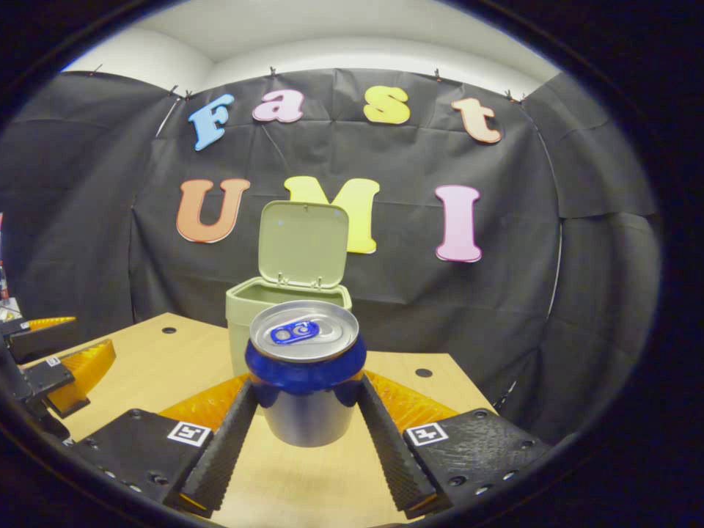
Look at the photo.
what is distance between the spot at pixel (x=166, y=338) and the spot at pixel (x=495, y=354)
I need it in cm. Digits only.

123.4

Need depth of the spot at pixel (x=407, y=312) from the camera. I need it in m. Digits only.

0.794

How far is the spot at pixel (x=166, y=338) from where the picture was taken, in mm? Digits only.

555

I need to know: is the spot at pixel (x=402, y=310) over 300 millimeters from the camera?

yes

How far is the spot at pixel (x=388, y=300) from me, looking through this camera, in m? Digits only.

0.796

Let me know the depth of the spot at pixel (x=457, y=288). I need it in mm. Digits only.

768

